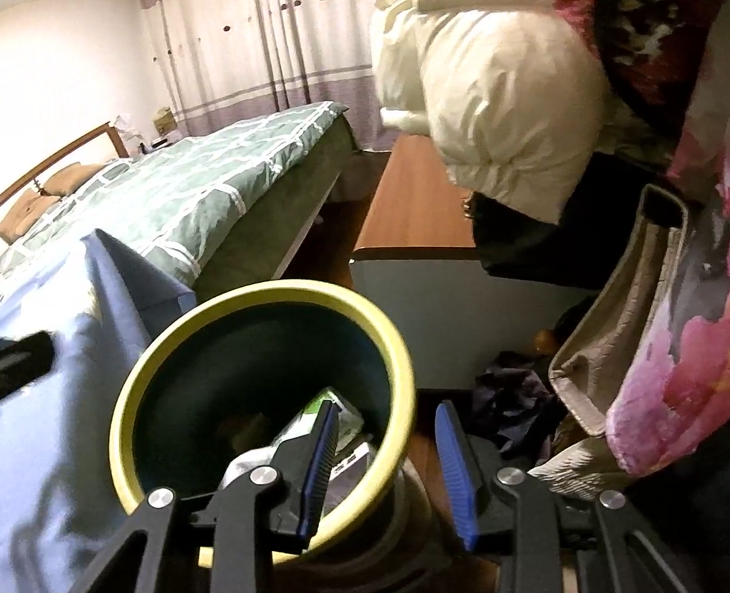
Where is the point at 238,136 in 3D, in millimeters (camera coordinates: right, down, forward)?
(-674, -853, 1601)

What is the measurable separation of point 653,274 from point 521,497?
0.548 feet

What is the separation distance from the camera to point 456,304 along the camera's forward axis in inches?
22.49

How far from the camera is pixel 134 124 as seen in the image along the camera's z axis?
2.460 m

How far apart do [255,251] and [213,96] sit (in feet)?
8.219

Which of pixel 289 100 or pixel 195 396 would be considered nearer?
pixel 195 396

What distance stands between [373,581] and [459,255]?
1.724 ft

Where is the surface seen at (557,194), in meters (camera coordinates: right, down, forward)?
(0.113, -0.064, 0.177)

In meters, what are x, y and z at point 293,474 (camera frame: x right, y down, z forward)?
(-0.019, 0.044, 0.077)

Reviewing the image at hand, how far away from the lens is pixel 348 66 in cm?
229.9

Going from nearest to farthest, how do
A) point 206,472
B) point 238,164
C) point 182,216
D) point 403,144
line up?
point 206,472 → point 182,216 → point 403,144 → point 238,164

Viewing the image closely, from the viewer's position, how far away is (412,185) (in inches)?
28.44

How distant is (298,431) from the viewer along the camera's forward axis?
0.304 meters

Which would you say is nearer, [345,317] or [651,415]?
[651,415]

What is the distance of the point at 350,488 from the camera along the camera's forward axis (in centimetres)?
29.1

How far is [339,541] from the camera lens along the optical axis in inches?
5.41

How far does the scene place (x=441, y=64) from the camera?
0.170 meters

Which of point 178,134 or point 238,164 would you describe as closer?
point 238,164

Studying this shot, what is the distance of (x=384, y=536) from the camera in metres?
0.342

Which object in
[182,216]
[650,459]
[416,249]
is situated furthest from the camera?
[182,216]

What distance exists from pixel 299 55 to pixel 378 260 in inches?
104.33

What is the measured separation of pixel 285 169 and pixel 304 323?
1.049 m

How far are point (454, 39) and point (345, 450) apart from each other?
34.9 centimetres
